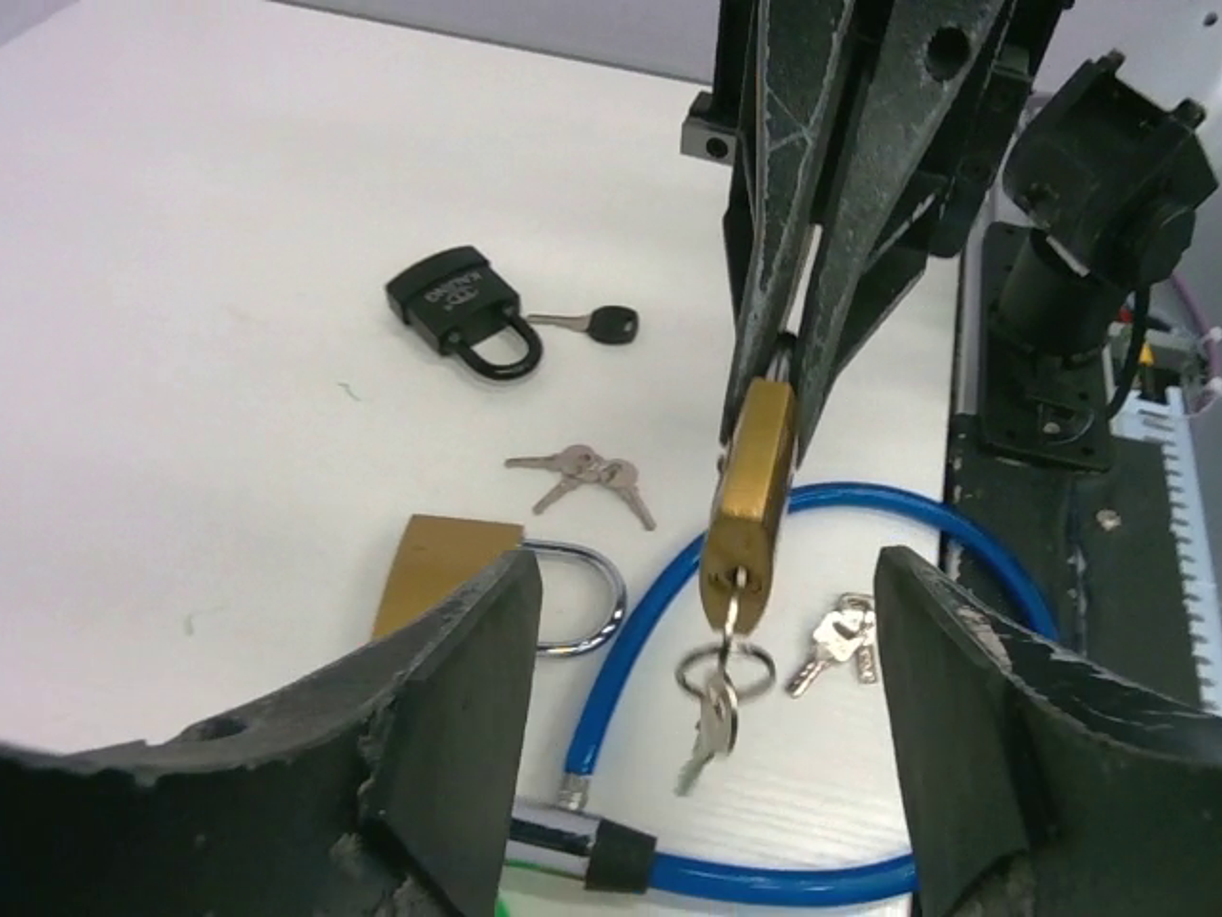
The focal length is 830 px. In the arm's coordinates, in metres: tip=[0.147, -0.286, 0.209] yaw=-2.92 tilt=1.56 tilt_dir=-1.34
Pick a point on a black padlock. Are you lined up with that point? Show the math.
Black padlock: pixel (453, 297)
Going straight down, the gripper lands at: (710, 565)
Gap right in the picture ≈ -0.134 m
Gap up in the picture ≈ 0.263 m
Picture right, in the arm's axes = (cos(yaw), sin(yaw)) = (cos(-2.92), sin(-2.92)) = (-0.976, -0.220)
Picture up, in the arm's axes = (-sin(yaw), cos(yaw)) = (0.220, -0.976)
Move = gap right * picture right + gap up * picture up = -0.134 * (-0.976, -0.220) + 0.263 * (0.220, -0.976) = (0.189, -0.227) m
Target = tip + move = (0.147, -0.286) + (0.189, -0.227) = (0.336, -0.513) m
Length of the move = sqrt(0.189^2 + (-0.227)^2) = 0.295 m
Lined up (within 0.02 m)? 0.295 >= 0.02, so no
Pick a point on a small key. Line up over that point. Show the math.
Small key: pixel (610, 325)
Going straight down, the gripper lands at: (710, 565)
Gap right in the picture ≈ -0.053 m
Gap up in the picture ≈ 0.269 m
Picture right, in the arm's axes = (cos(yaw), sin(yaw)) = (cos(-2.92), sin(-2.92)) = (-0.976, -0.220)
Picture up, in the arm's axes = (-sin(yaw), cos(yaw)) = (0.220, -0.976)
Move = gap right * picture right + gap up * picture up = -0.053 * (-0.976, -0.220) + 0.269 * (0.220, -0.976) = (0.111, -0.251) m
Target = tip + move = (0.147, -0.286) + (0.111, -0.251) = (0.258, -0.537) m
Length of the move = sqrt(0.111^2 + (-0.251)^2) = 0.274 m
Already lined up (within 0.02 m)? 0.274 >= 0.02, so no
